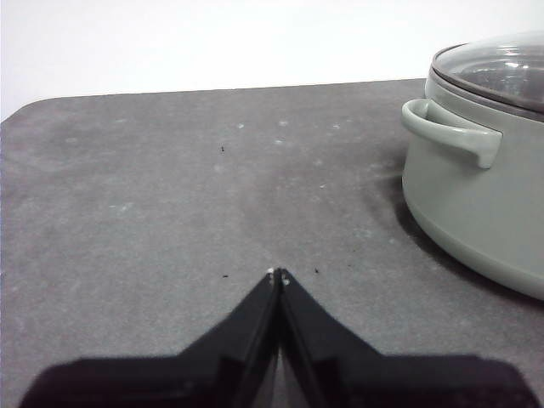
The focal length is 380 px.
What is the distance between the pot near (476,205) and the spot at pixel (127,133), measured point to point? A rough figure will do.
Around 47 centimeters.
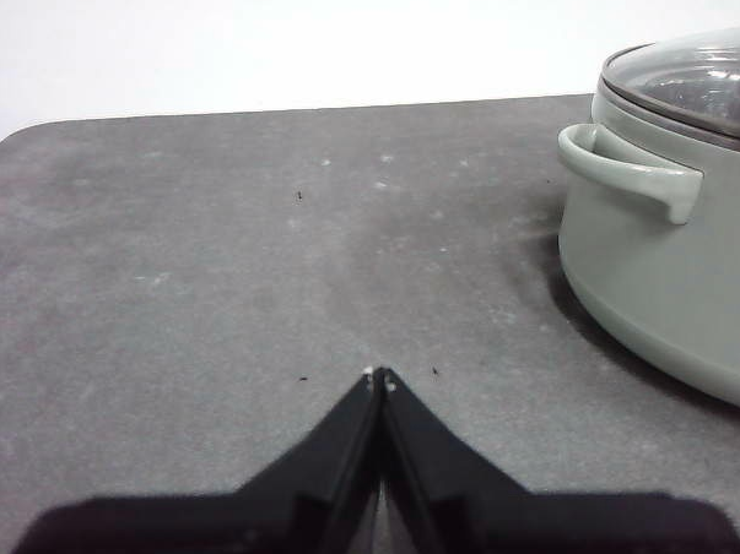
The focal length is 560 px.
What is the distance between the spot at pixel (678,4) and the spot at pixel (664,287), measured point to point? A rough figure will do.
Around 65 centimeters.
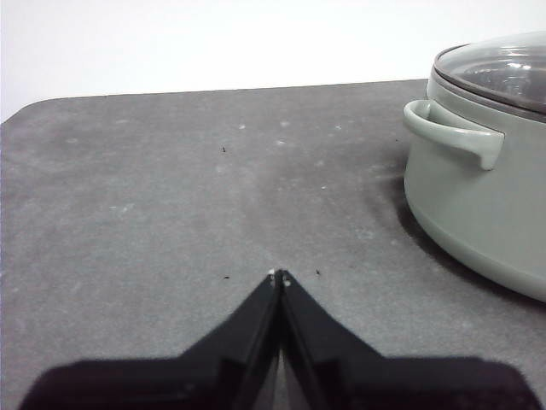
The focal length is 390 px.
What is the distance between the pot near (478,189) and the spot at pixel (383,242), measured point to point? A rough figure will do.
Around 10 centimeters.
